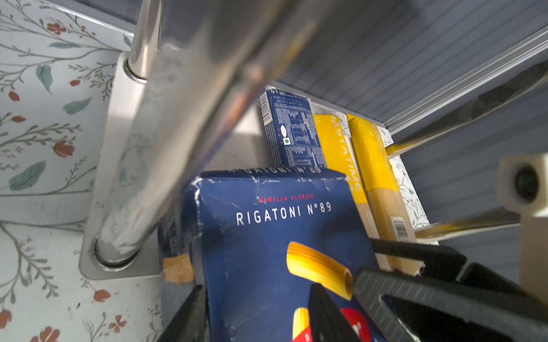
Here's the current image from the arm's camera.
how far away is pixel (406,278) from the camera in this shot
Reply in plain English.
By my estimate, pixel (406,278) is 11.4 centimetres from the camera.
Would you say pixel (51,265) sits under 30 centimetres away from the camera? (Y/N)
Y
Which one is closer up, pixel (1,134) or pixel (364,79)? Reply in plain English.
Of pixel (364,79) and pixel (1,134), the one nearer the lens is pixel (1,134).
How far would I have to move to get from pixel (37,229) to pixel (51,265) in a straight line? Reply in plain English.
Straight-line distance, pixel (37,229) to pixel (51,265): 3.1 centimetres.
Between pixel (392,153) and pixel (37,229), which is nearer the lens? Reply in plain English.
The nearer to the camera, of pixel (37,229) and pixel (392,153), is pixel (37,229).
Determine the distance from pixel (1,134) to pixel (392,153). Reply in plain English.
The Euclidean distance from pixel (1,134) to pixel (392,153) measures 54.7 centimetres.
